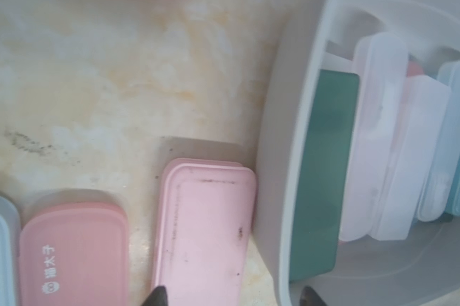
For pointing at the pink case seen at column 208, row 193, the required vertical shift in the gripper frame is down.
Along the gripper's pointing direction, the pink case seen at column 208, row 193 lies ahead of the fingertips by 11.4cm.
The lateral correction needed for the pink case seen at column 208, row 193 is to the left.
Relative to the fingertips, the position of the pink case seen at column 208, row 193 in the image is higher.
